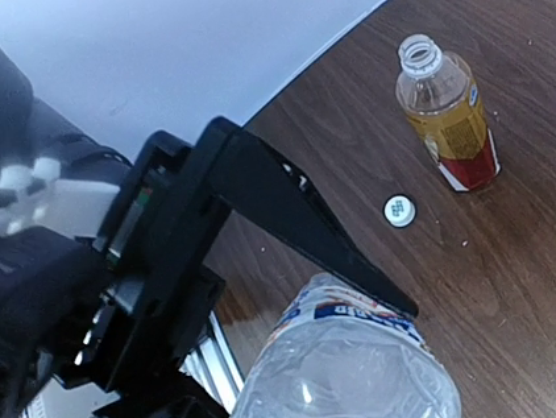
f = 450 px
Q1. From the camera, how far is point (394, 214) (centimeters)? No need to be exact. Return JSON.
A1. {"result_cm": 45}

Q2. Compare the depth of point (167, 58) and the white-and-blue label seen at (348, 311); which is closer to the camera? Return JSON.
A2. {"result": "white-and-blue label seen at (348, 311)"}

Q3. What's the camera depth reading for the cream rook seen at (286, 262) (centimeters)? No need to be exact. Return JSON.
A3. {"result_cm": null}

